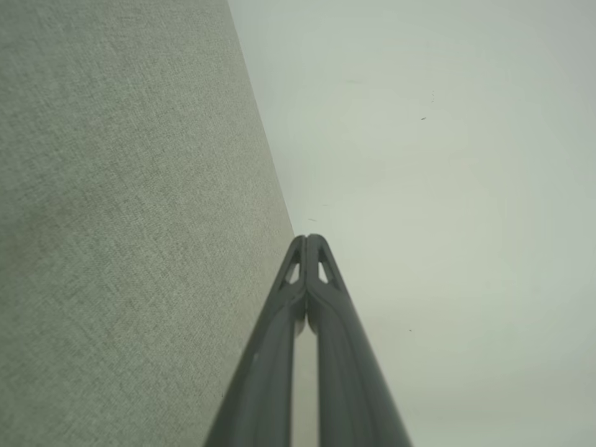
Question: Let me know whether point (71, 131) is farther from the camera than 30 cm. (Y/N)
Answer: N

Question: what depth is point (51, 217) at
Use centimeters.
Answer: 13.6 cm, roughly.

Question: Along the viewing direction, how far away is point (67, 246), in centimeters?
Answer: 14.1 cm.

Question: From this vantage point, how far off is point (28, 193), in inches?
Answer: It's roughly 5.0 in from the lens.

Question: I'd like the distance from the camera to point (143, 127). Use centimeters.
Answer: Point (143, 127) sits about 20.0 cm away.

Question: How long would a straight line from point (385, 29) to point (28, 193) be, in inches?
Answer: roughly 17.9 in

